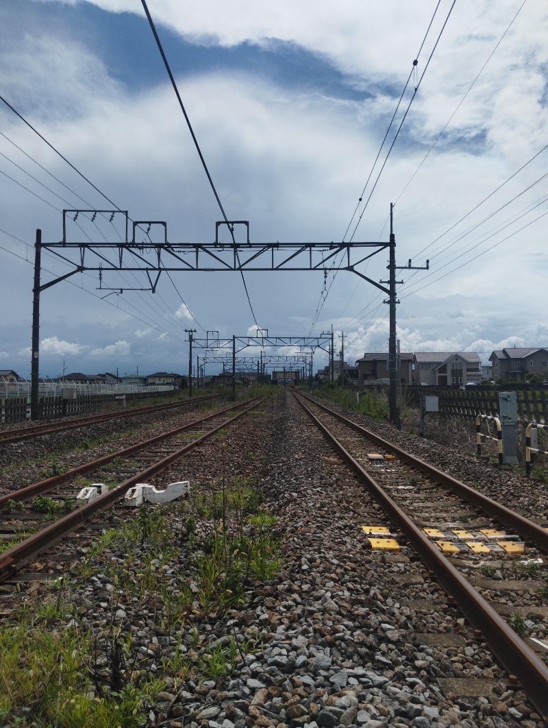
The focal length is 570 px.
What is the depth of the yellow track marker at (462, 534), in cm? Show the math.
Edge pixels: (452, 530), (474, 539)
Physical size parallel to the image plane ≈ 28.1 cm
Size in the image = √((474 - 452)² + (539 - 530)²) = 24 px
Distance = focal length × physical size / size in the image = 570 × 28.1 / 24 = 667.4 cm
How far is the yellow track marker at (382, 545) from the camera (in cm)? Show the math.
Edge pixels: (370, 543), (399, 545)
Physical size parallel to the image plane ≈ 30.8 cm
Size in the image = √((399 - 370)² + (545 - 543)²) = 29 px
Distance = focal length × physical size / size in the image = 570 × 30.8 / 29 = 605.4 cm
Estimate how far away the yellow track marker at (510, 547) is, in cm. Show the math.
Edge pixels: (496, 544), (523, 544)
Physical size parallel to the image plane ≈ 28.4 cm
Size in the image = 523 - 496 = 27 px
Distance = focal length × physical size / size in the image = 570 × 28.4 / 27 = 599.6 cm
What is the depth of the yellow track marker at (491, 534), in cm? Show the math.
Edge pixels: (481, 533), (505, 533)
Physical size parallel to the image plane ≈ 28.2 cm
Size in the image = 505 - 481 = 24 px
Distance = focal length × physical size / size in the image = 570 × 28.2 / 24 = 669.8 cm
